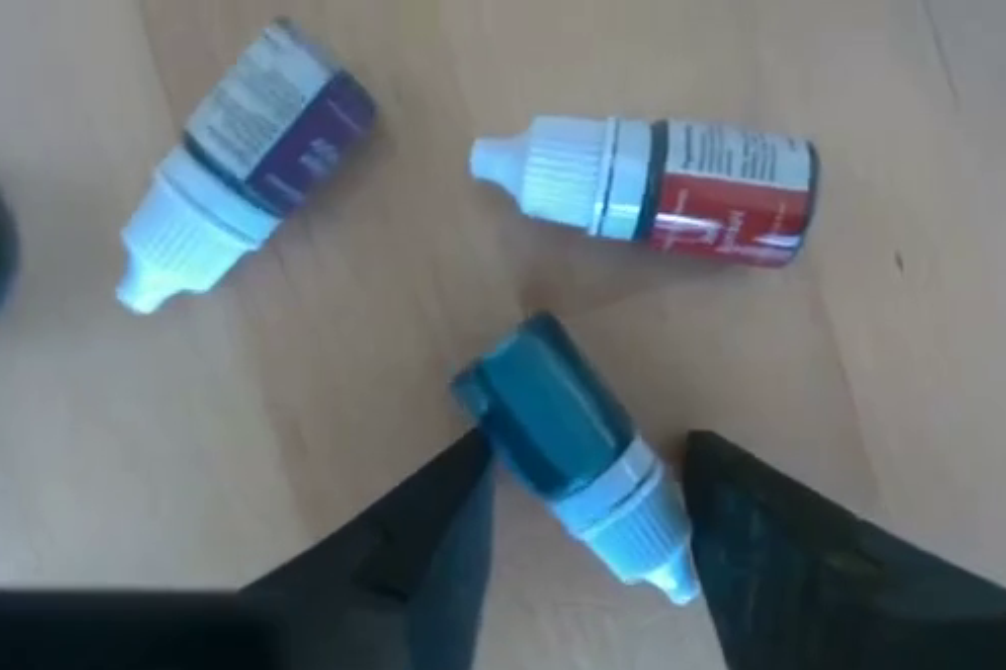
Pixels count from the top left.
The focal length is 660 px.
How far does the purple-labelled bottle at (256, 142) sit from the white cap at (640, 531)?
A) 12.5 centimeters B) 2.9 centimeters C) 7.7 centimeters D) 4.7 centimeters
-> C
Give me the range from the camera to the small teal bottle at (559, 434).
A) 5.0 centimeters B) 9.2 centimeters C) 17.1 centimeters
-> B
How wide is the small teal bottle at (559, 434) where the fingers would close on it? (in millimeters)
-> 17 millimeters
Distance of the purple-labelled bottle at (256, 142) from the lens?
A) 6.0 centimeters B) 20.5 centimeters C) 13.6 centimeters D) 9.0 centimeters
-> D
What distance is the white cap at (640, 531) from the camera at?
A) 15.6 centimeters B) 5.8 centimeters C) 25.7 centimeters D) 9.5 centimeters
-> D
